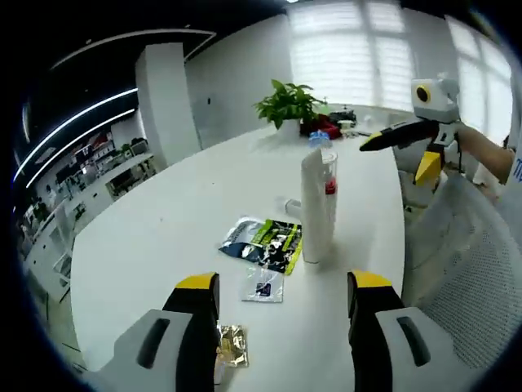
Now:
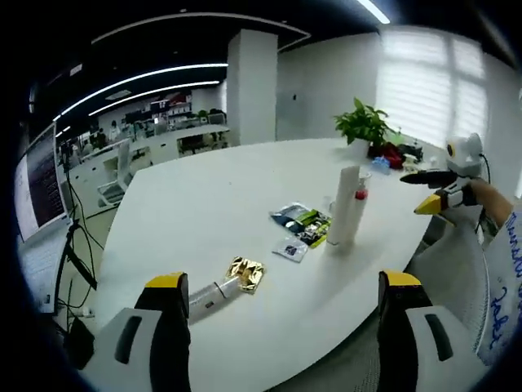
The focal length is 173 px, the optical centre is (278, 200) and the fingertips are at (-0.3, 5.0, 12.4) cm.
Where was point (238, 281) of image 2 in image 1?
[221, 359]
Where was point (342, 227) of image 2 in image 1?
[319, 237]
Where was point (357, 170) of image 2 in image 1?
[320, 155]
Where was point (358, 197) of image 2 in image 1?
[329, 191]
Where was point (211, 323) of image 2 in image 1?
out of view
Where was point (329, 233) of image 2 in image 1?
[305, 250]
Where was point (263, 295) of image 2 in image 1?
[257, 362]
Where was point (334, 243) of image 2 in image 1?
[316, 261]
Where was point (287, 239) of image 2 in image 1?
[252, 275]
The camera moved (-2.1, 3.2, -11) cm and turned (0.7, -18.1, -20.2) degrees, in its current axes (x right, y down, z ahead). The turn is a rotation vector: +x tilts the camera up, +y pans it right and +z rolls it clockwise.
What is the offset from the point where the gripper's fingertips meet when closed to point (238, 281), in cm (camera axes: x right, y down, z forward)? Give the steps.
Same point in image 1: (221, 359)
Lens distortion: too large to triangulate
Estimated depth ≈ 26.9 cm
Right of the camera ≈ -6.8 cm
Down from the camera ≈ 13.9 cm
From the fingertips = (right, down, depth) - fingertips = (-6.8, 13.9, 26.9) - (-0.3, 5.0, 12.4) = (-6.5, 8.9, 14.5) cm
Between the fingers? no
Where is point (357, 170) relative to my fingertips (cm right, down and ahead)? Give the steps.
Same point in image 1: (320, 155)
Lens distortion: too large to triangulate
Estimated depth ≈ 26.8 cm
Right of the camera ≈ 13.5 cm
Down from the camera ≈ -5.1 cm
From the fingertips = (right, down, depth) - fingertips = (13.5, -5.1, 26.8) - (-0.3, 5.0, 12.4) = (13.8, -10.1, 14.4) cm
Between the fingers? no
